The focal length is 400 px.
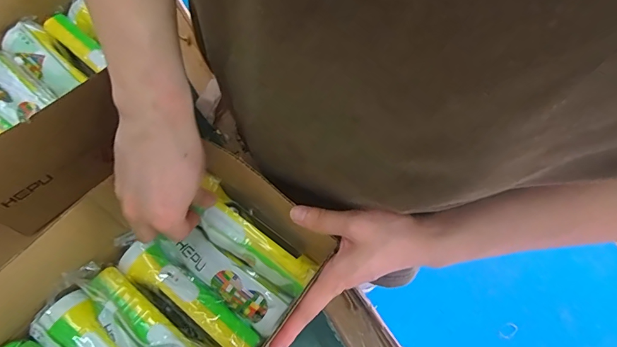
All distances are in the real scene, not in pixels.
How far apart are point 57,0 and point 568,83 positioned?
0.577 metres

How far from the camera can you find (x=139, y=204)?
1.037 feet

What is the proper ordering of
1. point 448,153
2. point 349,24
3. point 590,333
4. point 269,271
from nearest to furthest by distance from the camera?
point 349,24
point 448,153
point 269,271
point 590,333

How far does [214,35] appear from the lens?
0.269 metres

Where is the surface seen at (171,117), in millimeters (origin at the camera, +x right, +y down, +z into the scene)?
(-100, -41, 296)

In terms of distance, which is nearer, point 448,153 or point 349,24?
point 349,24

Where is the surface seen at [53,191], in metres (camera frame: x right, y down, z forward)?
(-0.297, 0.021, 0.471)

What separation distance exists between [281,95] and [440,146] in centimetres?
10.1

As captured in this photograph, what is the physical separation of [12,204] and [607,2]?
52.6 centimetres

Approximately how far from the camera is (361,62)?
0.194 m

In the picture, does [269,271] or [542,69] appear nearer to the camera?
[542,69]

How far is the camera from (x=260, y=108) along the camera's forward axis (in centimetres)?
28.6

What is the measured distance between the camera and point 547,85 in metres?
0.149

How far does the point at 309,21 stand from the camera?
193 millimetres

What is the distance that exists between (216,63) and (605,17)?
24.4 centimetres

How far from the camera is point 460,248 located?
1.032ft

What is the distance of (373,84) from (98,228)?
0.307 meters

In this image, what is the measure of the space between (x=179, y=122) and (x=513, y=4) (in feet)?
0.769

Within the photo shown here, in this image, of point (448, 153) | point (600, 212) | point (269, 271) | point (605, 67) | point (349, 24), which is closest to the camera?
point (605, 67)

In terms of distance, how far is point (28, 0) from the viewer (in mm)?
484

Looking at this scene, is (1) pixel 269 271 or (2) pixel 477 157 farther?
(1) pixel 269 271

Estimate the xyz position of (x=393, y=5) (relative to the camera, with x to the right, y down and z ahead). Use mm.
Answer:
(34, -67, 161)

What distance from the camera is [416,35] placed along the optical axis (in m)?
0.163
